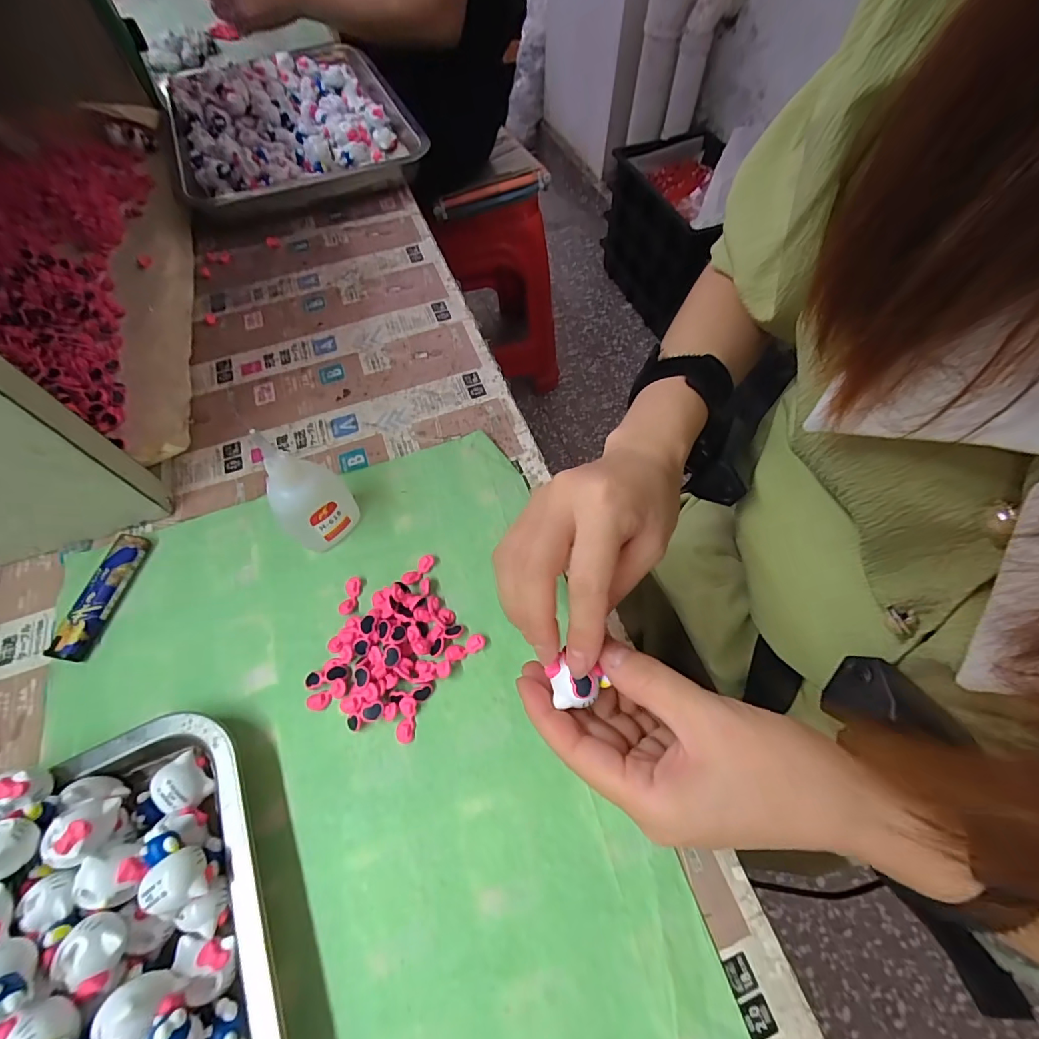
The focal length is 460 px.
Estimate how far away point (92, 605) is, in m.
0.28
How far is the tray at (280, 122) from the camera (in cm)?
53.5
